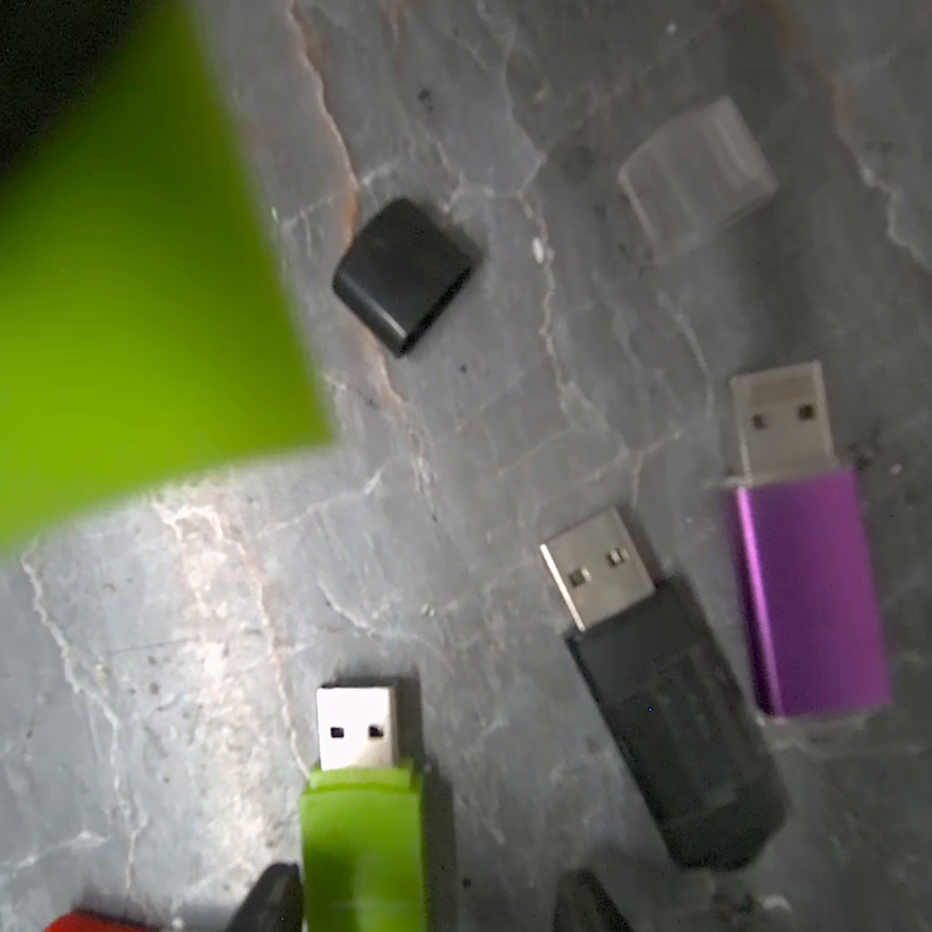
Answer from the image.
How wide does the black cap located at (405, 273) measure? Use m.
0.016 m
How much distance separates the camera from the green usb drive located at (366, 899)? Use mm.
93 mm
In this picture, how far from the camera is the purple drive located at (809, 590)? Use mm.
89 mm
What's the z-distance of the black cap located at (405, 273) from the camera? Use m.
0.093 m
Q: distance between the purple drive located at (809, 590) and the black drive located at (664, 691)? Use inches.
0.9 in
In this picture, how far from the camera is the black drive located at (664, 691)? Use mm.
91 mm
